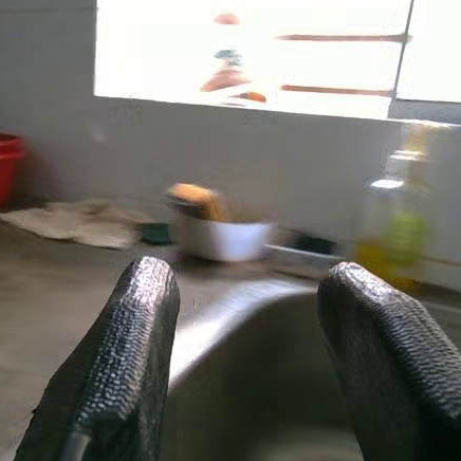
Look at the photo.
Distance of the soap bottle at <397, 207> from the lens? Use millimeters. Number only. 465
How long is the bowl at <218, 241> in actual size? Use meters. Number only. 0.117
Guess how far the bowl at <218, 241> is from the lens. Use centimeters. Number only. 51.6
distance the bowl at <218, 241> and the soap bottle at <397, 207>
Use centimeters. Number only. 20.3
